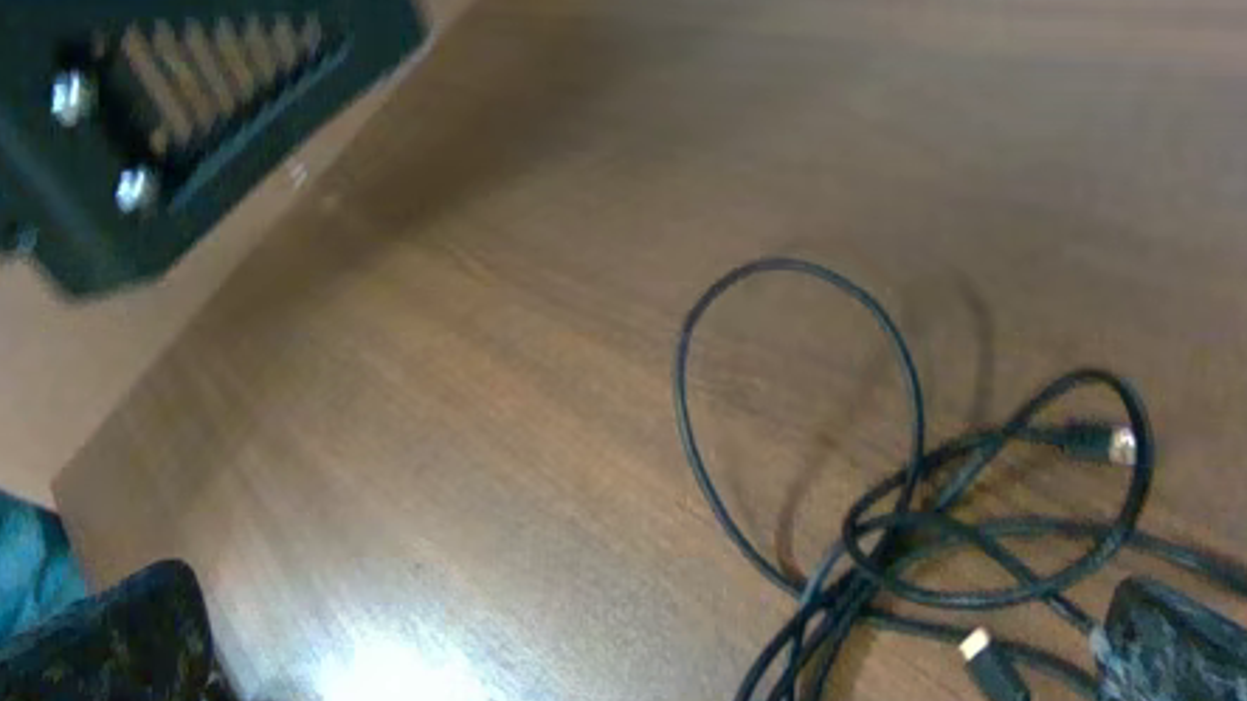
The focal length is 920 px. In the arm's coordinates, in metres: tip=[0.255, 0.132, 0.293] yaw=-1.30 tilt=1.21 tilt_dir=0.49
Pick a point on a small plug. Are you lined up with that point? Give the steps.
Small plug: pixel (992, 674)
Spot straight below the gripper: below the picture
Offset right in the picture ≈ -0.024 m
Offset up in the picture ≈ 0.091 m
Picture right, in the arm's axes = (cos(yaw), sin(yaw)) = (cos(-1.30), sin(-1.30)) = (0.267, -0.964)
Picture up, in the arm's axes = (-sin(yaw), cos(yaw)) = (0.964, 0.267)
Move = offset right * picture right + offset up * picture up = -0.024 * (0.267, -0.964) + 0.091 * (0.964, 0.267) = (0.081, 0.047) m
New position = tip + move = (0.255, 0.132) + (0.081, 0.047) = (0.336, 0.179) m
Distance to move = sqrt(0.081^2 + 0.047^2) = 0.094 m
Lined up (within 0.02 m)? 0.094 >= 0.02, so no
